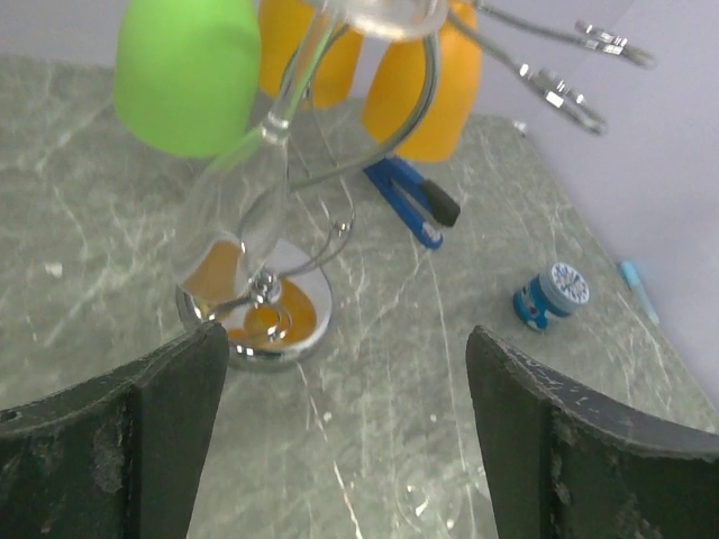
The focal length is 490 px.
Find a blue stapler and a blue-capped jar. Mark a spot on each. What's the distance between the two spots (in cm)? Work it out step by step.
Blue stapler: at (392, 174), depth ~ 61.9 cm
Blue-capped jar: at (551, 298), depth ~ 57.8 cm
Gap in the image plane ~ 24.3 cm
Depth gap = 61.9 - 57.8 = 4.1 cm
Straight-line distance = sqrt(gap in the image plane**2 + depth gap**2) = sqrt(24.3**2 + 4.1**2) = 24.6 cm
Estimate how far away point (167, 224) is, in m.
0.468
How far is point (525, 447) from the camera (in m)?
0.094
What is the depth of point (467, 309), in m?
0.586
